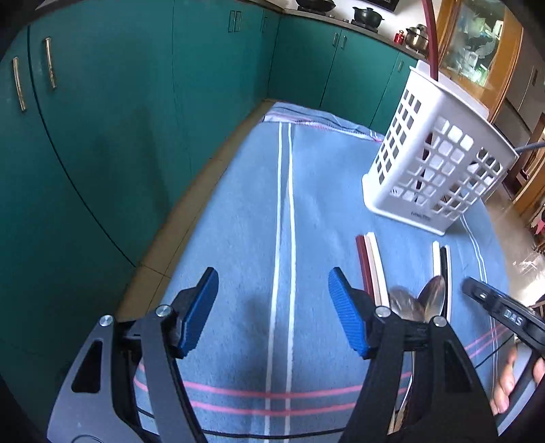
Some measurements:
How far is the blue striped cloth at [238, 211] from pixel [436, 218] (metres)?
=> ~0.231 m
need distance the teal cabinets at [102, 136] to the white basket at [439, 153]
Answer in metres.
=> ~0.524 m
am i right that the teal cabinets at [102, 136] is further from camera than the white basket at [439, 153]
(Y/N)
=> Y
